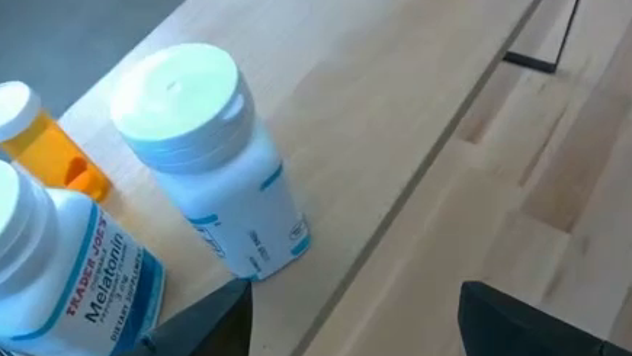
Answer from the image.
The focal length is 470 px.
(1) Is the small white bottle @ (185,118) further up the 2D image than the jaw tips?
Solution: Yes.
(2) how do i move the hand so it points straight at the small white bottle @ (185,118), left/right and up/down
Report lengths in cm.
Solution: About 4.8 cm to the left and 3.8 cm up.
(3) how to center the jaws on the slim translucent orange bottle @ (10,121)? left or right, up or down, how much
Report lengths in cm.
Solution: Go 13.0 cm to the left and 3.1 cm up.
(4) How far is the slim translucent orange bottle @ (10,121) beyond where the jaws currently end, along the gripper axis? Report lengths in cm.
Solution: It's 8.4 cm.
